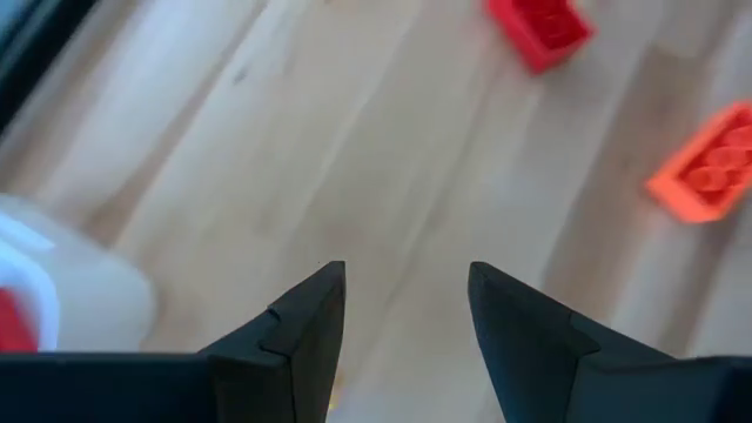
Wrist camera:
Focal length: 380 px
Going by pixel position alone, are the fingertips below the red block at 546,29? yes
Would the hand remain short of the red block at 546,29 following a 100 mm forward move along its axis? yes
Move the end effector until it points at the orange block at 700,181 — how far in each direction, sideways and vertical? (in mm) right 160 mm, up 4 mm
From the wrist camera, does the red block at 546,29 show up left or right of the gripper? right
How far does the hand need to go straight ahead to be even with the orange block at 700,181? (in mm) 98 mm
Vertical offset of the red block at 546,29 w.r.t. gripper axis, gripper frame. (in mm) up 81 mm
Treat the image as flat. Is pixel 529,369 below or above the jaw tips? below
